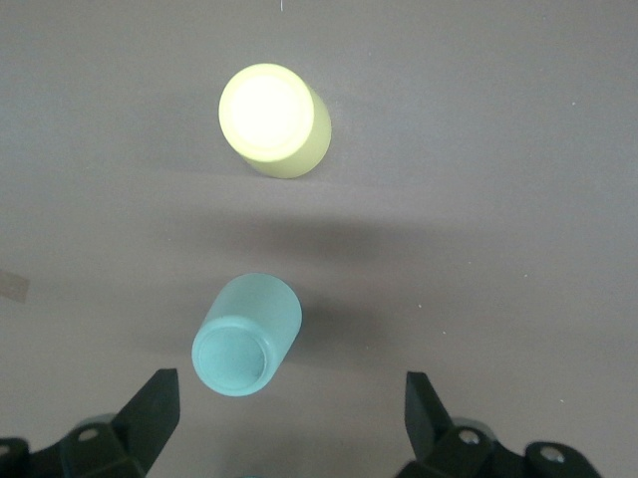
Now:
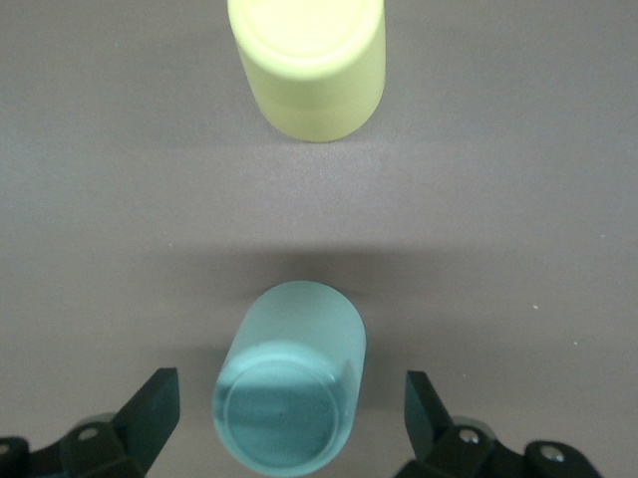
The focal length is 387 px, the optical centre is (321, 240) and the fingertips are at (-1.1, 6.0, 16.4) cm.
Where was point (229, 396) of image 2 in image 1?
[203, 345]
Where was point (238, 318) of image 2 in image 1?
[216, 292]
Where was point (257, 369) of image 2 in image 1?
[222, 331]
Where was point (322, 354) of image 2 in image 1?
[263, 327]
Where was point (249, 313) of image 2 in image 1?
[222, 291]
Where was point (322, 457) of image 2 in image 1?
[255, 385]
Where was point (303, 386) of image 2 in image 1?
[249, 345]
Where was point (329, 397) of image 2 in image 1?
[263, 353]
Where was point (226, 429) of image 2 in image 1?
[200, 366]
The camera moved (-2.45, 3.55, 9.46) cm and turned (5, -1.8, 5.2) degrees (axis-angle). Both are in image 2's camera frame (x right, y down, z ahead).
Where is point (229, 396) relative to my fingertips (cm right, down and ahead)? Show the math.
Same point in image 1: (203, 345)
Lens distortion: small
With the camera's turn undone = (203, 345) rotated by (-5, 1.8, -5.2) degrees = (225, 391)
Parallax in y = 391 − 396 = -5 px, too small to triangulate
Depth by eye ≈ 14.8 cm
Right of the camera = (x − centre x) × depth / focal length = (229 − 321) × 14.8 / 387 = -3.5 cm
Down from the camera = (y − centre y) × depth / focal length = (396 − 240) × 14.8 / 387 = 6.0 cm
From the fingertips = (right, down, depth) − fingertips = (-3.5, 6.0, 14.8) − (-1.1, 6.0, 16.4) = (-2.4, 0.0, -1.6) cm
Is that point where the fingertips would close? maybe
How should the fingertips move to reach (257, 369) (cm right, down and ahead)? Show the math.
Same point in image 1: (222, 331)
Lens distortion: small
With the camera's turn undone = (222, 331) rotated by (-5, 1.8, -5.2) degrees = (243, 375)
Parallax in x = 243 − 257 = -14 px
Pixels from centre = 243 − 321 = -78 px
Depth = (focal length × move right − pixels from centre × move ahead) / parallax = (387 × (-2.45) − (-78) × 9.46) / (-14) = (-948.15 − (-737.88)) / (-14) = -210.27 / (-14) = 15.0 cm
Right of the camera = (x − centre x) × depth / focal length = (257 − 321) × 15.0 / 387 = -2.5 cm
Down from the camera = (y − centre y) × depth / focal length = (369 − 240) × 15.0 / 387 = 5.0 cm
From the fingertips = (right, down, depth) − fingertips = (-2.5, 5.0, 15.0) − (-1.1, 6.0, 16.4) = (-1.4, -1.0, -1.4) cm
Is that point where the fingertips would close? maybe
